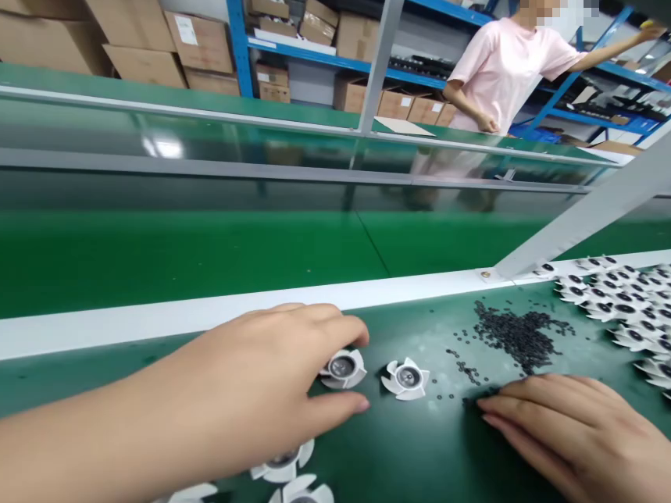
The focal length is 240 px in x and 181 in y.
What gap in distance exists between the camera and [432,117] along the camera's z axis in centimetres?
208.6

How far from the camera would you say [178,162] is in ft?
2.489

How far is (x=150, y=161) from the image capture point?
0.762m

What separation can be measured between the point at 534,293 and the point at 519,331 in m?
0.091

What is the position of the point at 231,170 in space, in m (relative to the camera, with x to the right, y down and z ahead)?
(-0.286, -0.300, 0.745)

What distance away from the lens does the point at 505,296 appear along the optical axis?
0.880 feet

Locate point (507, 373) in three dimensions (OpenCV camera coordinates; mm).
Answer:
(157, 148, 195)

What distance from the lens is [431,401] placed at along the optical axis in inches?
6.92

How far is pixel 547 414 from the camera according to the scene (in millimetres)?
128

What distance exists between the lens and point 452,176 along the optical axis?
1.339m

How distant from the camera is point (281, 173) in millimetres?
710

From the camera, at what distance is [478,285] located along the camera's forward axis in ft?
0.906

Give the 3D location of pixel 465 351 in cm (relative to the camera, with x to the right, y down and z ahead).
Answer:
(12.3, 12.6, 20.9)

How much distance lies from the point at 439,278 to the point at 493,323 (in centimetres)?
8.7
